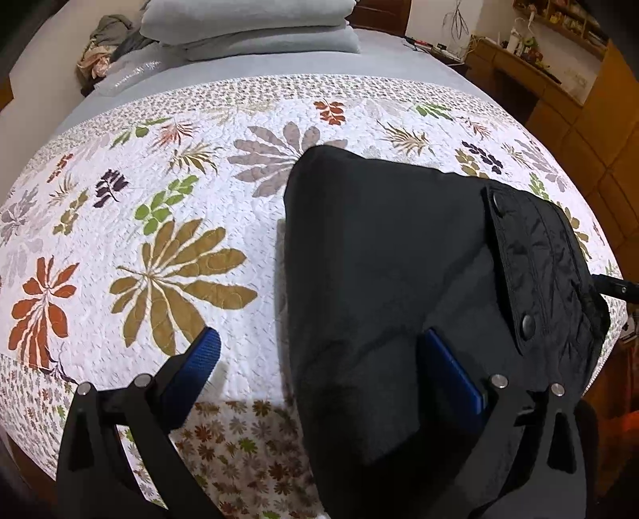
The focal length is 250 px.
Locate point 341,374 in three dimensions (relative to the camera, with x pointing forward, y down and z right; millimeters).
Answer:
(92, 45, 8)

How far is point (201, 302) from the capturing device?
0.596 feet

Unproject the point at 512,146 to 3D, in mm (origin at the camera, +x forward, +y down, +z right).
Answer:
(385, -268, 442)

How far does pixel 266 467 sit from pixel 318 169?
0.667 ft

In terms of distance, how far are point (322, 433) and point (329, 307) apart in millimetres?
57

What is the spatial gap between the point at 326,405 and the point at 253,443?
93 millimetres

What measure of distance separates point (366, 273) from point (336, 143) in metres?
0.27

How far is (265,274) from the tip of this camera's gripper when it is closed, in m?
0.09

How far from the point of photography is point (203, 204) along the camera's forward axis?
241mm

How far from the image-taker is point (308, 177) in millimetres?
144

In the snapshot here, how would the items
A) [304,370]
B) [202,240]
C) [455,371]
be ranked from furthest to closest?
1. [202,240]
2. [304,370]
3. [455,371]

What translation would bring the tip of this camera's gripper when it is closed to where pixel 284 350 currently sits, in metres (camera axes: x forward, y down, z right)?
(0.041, 0.030, -0.026)

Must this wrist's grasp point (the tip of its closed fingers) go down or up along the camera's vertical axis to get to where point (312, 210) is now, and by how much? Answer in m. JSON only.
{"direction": "up", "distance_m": 0.063}

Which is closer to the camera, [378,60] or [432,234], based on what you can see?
[432,234]

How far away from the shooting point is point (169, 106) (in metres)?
0.38

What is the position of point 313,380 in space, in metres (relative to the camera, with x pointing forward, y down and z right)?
(0.096, 0.050, -0.003)

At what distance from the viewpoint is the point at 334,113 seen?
375 mm

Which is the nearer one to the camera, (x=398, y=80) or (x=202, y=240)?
(x=202, y=240)

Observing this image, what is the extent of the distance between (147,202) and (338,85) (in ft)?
1.55

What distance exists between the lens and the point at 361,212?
124mm

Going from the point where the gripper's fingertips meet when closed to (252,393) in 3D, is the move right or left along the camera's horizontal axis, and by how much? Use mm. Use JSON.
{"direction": "left", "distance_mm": 48}

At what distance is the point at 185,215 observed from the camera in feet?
0.75

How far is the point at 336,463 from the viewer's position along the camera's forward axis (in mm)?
78

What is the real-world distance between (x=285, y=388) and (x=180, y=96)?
2.040ft

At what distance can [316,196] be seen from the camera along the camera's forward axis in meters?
0.14

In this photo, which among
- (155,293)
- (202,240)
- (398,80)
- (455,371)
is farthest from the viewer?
(398,80)

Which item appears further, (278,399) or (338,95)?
(338,95)
